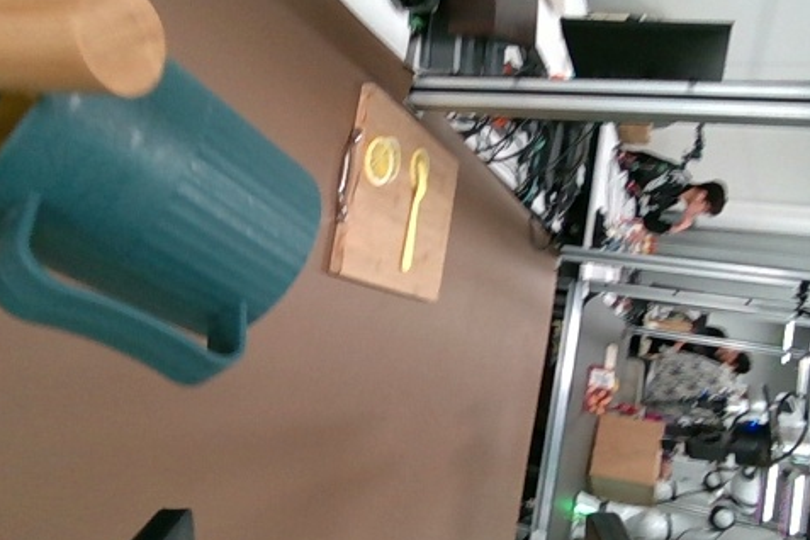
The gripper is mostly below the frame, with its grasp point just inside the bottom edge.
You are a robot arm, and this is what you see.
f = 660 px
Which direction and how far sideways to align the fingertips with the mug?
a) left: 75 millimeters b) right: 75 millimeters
a)
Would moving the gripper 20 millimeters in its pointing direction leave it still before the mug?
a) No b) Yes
b)
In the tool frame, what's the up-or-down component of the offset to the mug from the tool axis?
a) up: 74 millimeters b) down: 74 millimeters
a)
